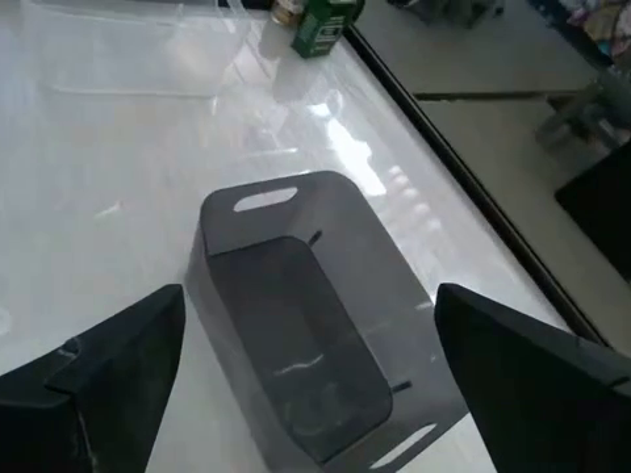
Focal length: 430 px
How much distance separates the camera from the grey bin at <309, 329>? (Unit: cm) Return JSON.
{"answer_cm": 35.2}
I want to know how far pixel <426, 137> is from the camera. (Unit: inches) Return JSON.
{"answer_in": 23.6}
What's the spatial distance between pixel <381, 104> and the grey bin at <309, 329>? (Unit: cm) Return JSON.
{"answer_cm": 37.3}
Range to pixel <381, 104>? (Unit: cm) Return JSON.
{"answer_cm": 60.2}
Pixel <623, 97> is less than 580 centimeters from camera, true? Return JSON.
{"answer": true}
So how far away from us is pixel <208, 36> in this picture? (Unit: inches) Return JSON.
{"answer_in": 19.9}
